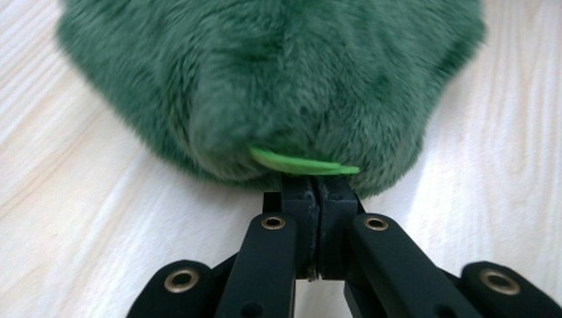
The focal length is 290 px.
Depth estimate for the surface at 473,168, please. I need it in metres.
approximately 0.127 metres
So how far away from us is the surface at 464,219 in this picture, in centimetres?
approximately 11.8 centimetres
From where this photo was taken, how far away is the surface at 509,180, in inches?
approximately 4.9 inches
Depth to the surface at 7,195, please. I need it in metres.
approximately 0.121 metres
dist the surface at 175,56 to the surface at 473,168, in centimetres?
approximately 12.8 centimetres
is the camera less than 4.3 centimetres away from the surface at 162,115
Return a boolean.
false
